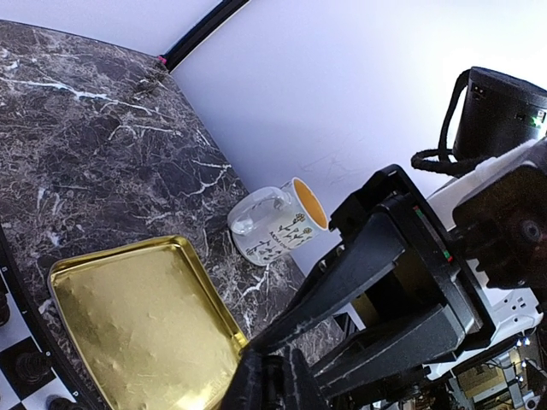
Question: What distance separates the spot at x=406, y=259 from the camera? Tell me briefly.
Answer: Roughly 113 mm.

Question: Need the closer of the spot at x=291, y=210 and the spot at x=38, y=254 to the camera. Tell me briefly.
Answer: Should be the spot at x=38, y=254.

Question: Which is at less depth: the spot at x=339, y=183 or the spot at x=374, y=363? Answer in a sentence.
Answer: The spot at x=374, y=363 is nearer.

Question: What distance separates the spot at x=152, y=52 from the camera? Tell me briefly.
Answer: Estimated at 571 mm.

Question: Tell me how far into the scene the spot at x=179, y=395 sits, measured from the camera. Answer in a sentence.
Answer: I'd estimate 212 mm.

